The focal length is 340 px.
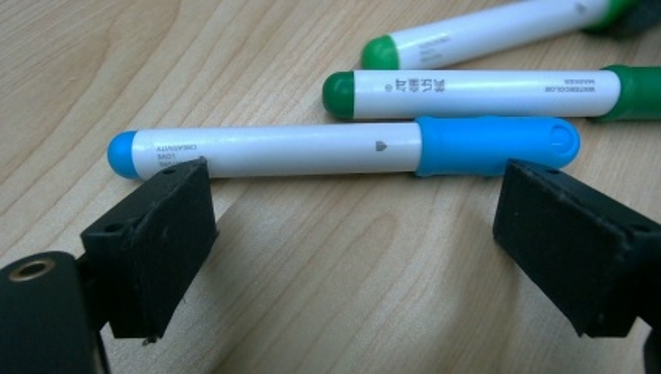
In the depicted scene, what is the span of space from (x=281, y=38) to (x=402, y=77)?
0.054 m

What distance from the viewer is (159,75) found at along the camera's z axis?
12.2 cm

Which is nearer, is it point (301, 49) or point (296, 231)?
point (296, 231)

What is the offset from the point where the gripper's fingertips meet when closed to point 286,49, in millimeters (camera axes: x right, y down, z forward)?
(-27, -54, 16)

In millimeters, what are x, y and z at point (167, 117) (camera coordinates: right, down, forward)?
(-56, -24, 115)

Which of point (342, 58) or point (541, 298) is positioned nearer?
point (541, 298)

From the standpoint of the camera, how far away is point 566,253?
0.217 ft

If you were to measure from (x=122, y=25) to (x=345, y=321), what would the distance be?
13.8 cm

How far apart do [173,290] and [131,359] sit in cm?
3.6

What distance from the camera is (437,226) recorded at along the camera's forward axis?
100mm

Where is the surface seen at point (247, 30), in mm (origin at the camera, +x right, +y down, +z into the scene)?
(-33, -61, 132)

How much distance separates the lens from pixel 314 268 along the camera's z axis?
95 millimetres

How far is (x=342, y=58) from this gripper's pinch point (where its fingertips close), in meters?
0.052

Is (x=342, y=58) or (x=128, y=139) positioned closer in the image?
(x=128, y=139)

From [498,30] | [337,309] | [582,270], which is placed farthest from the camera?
[498,30]

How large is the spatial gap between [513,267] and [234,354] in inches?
3.12

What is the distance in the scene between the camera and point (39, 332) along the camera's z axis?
4.3 centimetres

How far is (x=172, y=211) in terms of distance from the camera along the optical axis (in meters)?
0.066

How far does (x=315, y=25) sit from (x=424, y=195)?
0.263 feet

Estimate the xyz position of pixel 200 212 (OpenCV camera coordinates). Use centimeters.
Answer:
(-3.0, 0.6, 7.8)

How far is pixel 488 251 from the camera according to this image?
9.7cm

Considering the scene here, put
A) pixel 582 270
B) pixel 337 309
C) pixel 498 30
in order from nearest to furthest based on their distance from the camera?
pixel 582 270
pixel 337 309
pixel 498 30

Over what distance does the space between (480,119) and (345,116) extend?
4.0 centimetres

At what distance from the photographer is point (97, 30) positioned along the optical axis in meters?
0.131

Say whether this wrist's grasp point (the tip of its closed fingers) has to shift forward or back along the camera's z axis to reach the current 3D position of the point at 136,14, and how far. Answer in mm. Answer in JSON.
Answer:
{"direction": "forward", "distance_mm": 23}

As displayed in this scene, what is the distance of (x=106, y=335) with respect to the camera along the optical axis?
8.3 centimetres

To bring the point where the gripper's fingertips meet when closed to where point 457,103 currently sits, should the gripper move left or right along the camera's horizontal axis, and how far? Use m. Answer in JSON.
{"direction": "right", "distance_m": 0.029}
